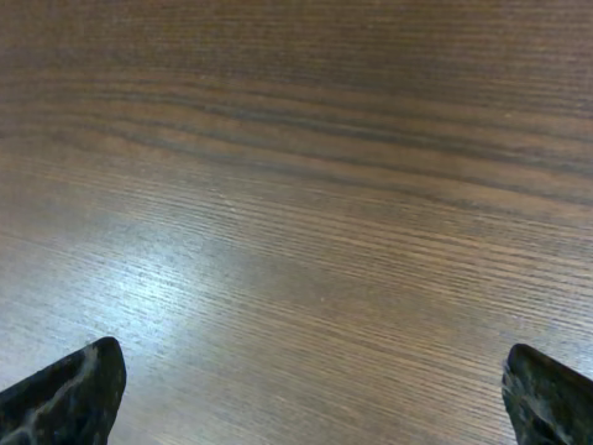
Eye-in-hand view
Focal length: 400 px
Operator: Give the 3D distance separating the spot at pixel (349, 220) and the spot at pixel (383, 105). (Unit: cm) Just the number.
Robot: 4.9
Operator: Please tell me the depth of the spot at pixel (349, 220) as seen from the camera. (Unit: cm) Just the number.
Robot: 16.9
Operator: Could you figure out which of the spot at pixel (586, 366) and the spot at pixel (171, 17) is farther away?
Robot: spot at pixel (171, 17)
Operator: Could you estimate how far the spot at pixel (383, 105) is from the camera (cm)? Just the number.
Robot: 15.5
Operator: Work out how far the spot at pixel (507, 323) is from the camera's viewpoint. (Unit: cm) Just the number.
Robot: 14.9
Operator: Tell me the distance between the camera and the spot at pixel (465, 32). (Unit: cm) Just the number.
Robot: 13.8
